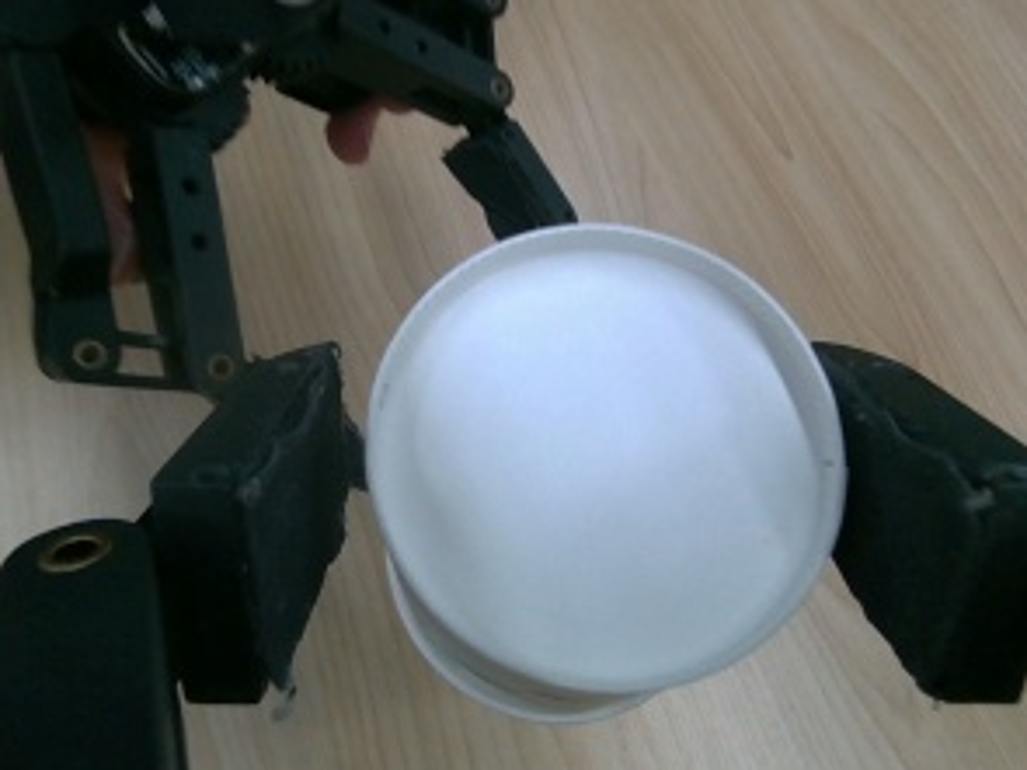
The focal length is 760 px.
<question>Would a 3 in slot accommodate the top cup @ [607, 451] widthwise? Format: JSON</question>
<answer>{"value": true}</answer>
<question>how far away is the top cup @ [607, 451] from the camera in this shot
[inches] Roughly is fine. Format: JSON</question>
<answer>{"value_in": 3}</answer>
